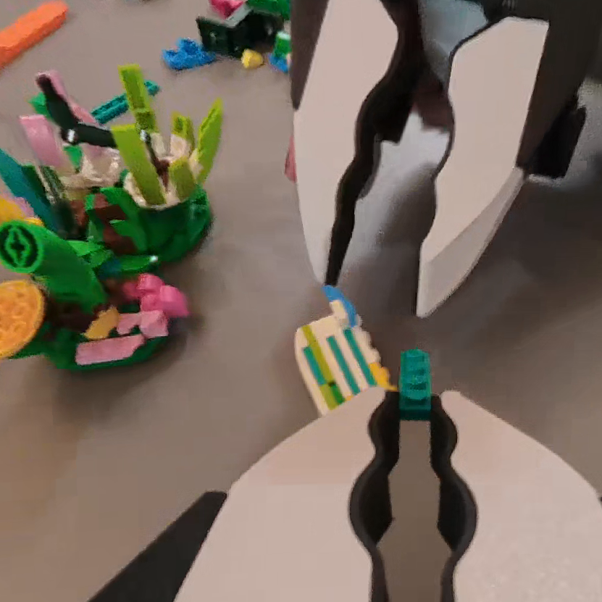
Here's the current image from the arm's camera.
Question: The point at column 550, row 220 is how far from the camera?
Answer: Around 26.3 centimeters

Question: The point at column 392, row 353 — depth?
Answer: Around 22.5 centimeters

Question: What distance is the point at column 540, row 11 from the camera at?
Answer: Around 18.8 centimeters

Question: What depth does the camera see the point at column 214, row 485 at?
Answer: Around 19.9 centimeters

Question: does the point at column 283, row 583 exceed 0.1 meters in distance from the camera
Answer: No

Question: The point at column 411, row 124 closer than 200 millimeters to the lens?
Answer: No

